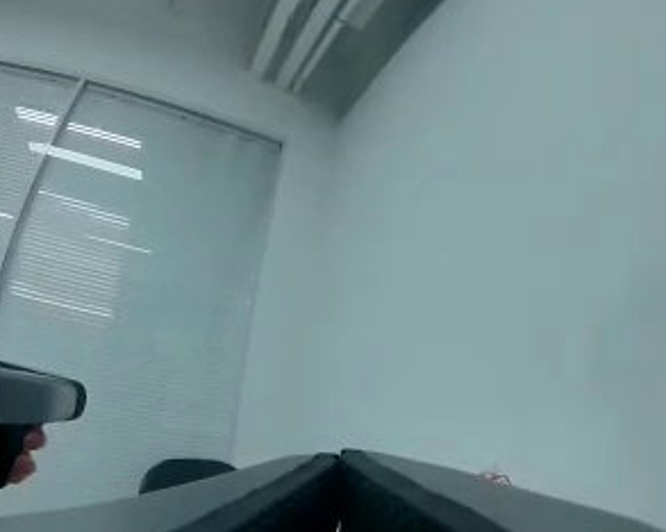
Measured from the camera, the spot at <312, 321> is 1.608m away.
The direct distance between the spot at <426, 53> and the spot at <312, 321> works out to 1.300m.
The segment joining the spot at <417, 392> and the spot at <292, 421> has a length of 0.860m.
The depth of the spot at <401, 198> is 1.187m.
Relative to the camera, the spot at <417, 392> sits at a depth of 0.836m.
